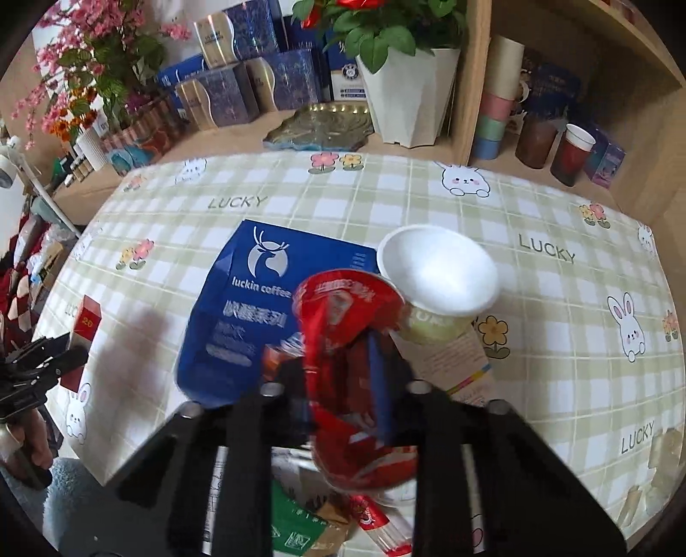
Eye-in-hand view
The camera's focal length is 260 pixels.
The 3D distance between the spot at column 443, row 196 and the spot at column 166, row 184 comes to 47.6 cm.
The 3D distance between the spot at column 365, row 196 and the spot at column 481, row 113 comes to 25.4 cm.
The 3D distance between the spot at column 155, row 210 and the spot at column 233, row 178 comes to 15.3 cm.
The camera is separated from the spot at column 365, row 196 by 31.2 cm.
